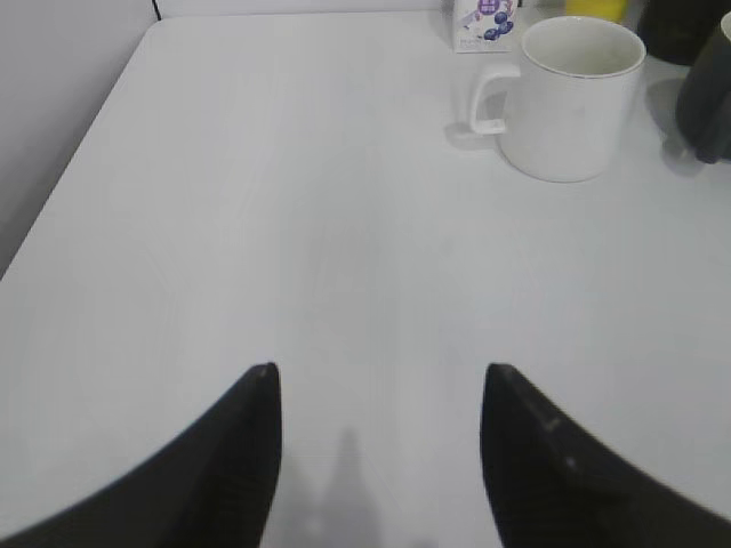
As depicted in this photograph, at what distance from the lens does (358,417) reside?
0.986 ft

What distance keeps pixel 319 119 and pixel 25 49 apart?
0.234 metres

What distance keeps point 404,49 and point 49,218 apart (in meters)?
0.354

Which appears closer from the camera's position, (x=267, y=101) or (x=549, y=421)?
(x=549, y=421)

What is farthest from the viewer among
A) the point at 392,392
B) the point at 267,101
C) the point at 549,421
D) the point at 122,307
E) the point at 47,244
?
the point at 267,101

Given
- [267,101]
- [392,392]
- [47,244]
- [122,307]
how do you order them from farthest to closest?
[267,101] → [47,244] → [122,307] → [392,392]

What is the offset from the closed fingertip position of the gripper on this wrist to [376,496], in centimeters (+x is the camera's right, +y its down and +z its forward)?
(0.3, 8.5, 15.2)

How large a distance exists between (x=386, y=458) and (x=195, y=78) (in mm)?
406

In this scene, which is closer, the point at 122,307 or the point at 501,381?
the point at 501,381

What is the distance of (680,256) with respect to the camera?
366mm

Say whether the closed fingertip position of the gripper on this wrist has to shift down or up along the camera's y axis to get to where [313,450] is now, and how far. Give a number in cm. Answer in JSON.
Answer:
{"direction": "down", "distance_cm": 6.9}

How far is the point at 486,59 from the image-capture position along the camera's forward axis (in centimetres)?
53.9

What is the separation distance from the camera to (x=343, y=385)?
313 mm

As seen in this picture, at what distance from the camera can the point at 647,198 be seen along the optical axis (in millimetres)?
404

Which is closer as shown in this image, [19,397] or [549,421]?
[549,421]

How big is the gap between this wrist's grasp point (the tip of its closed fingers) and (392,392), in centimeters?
19.4

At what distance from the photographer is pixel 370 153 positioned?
45.0 cm

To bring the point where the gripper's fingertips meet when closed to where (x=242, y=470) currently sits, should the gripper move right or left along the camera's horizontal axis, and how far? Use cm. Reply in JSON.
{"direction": "left", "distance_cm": 2.2}

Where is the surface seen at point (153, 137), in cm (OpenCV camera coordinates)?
(-17.8, -9.8, 47.5)

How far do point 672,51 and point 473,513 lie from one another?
0.459 metres

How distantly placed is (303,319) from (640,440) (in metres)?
0.194

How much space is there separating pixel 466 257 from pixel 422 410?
114 mm

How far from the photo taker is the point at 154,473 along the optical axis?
3.06 inches

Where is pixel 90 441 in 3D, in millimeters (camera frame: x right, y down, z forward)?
(-144, 98, 298)

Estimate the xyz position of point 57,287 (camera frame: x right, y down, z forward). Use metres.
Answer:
(-0.200, 0.021, 0.369)

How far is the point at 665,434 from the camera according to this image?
0.287 metres

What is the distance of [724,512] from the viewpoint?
0.262 metres
